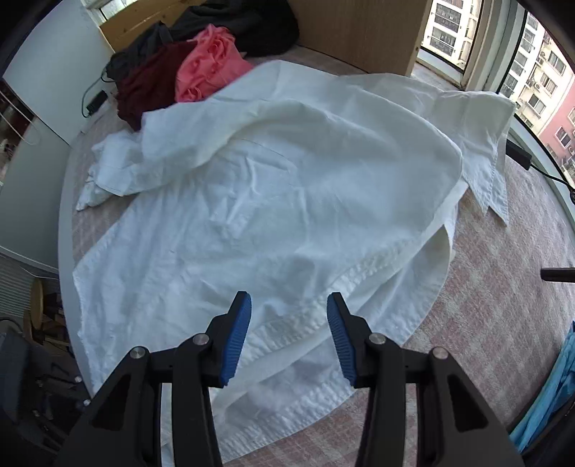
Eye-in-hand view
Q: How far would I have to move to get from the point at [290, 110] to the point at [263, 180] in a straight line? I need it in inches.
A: About 2.8 in.
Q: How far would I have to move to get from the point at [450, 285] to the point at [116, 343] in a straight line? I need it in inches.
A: About 13.6 in.
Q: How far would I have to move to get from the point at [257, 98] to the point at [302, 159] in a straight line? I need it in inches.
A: About 3.1 in.
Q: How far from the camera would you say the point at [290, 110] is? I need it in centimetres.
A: That's 17.4 cm.
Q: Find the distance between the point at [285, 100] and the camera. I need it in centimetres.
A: It's roughly 17.4 cm from the lens.
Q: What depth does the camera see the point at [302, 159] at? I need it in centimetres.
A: 17.4 cm from the camera.
